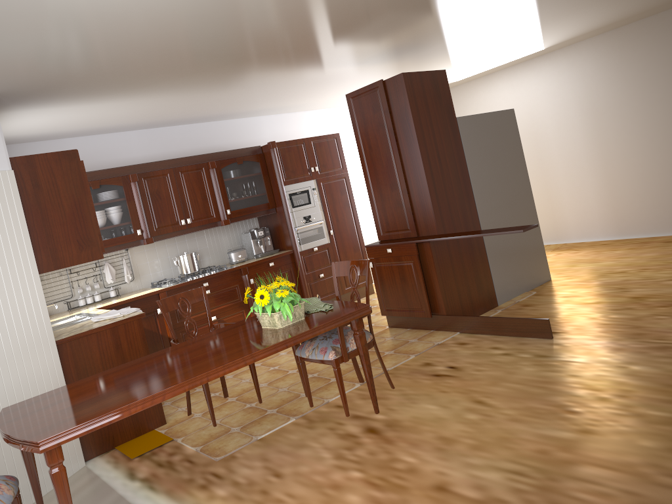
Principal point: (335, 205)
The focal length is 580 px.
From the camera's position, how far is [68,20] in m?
2.78

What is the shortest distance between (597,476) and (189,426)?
267cm

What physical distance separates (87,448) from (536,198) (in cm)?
620

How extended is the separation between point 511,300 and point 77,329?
367 cm

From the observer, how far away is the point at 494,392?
11.2ft

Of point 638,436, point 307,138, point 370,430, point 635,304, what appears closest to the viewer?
point 638,436

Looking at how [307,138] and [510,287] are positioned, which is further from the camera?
[307,138]

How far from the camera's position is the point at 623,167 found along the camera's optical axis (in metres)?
6.92

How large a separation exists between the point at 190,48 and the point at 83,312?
2.61m

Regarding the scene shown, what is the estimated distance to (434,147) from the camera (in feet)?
16.3

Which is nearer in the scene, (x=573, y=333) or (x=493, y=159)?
(x=573, y=333)

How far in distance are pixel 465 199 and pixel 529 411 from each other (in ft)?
7.82

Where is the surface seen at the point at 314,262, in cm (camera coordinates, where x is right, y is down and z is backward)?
(-25, 66, -664)

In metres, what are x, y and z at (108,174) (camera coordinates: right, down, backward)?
(-2.14, -0.29, -5.47)

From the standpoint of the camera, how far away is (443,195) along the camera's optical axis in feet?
16.3

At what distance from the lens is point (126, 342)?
4.04 metres

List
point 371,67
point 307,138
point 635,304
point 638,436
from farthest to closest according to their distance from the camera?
point 307,138 > point 371,67 > point 635,304 > point 638,436

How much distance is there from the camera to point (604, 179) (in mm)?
7128

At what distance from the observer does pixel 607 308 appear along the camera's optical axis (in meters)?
4.49

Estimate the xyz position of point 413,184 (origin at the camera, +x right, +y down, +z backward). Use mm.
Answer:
(669, -179, -4987)

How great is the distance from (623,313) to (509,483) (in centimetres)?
235

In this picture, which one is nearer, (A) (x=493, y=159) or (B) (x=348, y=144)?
(A) (x=493, y=159)

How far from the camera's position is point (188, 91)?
489 centimetres
